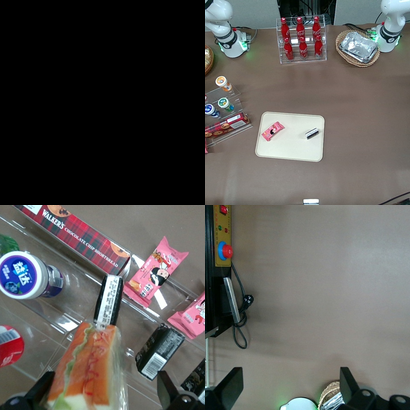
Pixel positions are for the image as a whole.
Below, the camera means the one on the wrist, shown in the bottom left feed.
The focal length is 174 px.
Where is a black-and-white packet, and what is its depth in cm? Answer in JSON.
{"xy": [108, 299], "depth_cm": 22.0}
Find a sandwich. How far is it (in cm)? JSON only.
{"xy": [87, 371], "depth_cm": 13.8}
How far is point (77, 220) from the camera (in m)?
0.25
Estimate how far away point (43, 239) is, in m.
0.35
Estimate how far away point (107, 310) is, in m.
0.22
